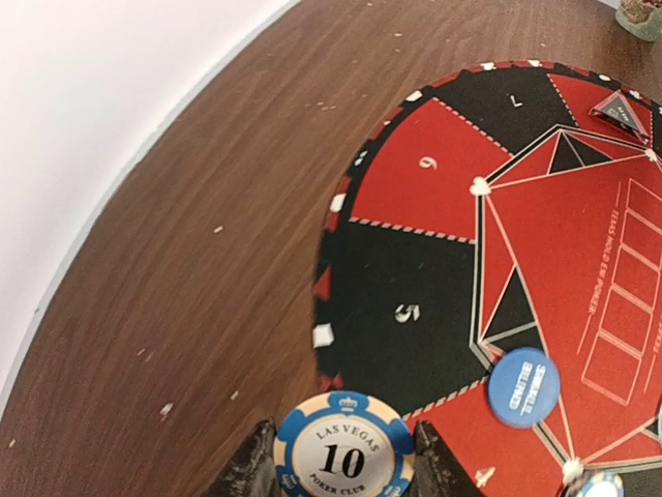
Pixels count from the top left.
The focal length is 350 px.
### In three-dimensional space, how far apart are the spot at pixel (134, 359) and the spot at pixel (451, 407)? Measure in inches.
8.8 in

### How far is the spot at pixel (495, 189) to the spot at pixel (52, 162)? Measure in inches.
14.9 in

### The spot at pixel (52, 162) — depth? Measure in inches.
9.2 in

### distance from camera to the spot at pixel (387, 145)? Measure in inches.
10.3 in

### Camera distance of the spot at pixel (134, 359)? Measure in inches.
8.8 in

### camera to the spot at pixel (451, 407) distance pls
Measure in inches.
7.4 in

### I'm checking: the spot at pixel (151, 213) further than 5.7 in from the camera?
yes

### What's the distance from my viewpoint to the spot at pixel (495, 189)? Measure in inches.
9.3 in

